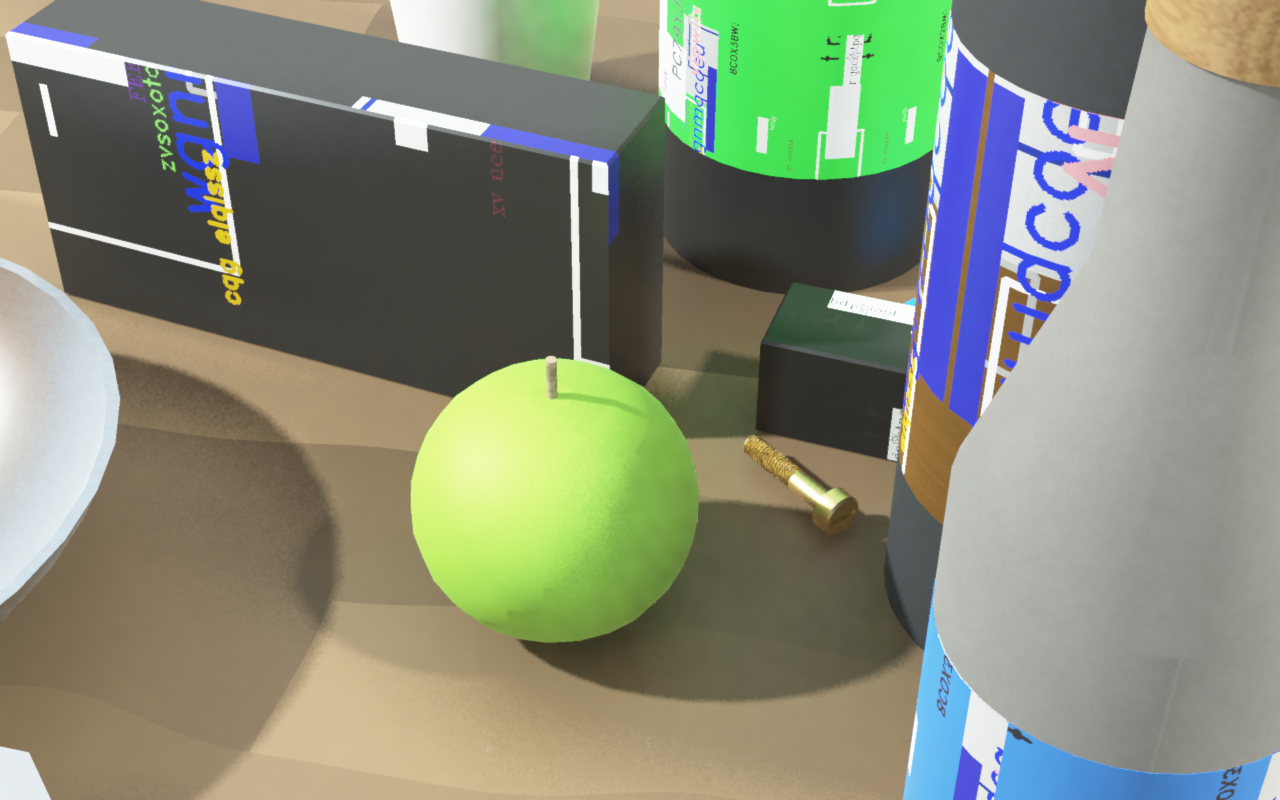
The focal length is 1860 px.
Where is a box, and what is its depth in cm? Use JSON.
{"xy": [345, 191], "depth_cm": 47.9}
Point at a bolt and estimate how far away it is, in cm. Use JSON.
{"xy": [824, 502], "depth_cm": 46.0}
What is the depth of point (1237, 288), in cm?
22.5
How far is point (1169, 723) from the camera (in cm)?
25.2
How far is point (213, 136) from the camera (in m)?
0.48
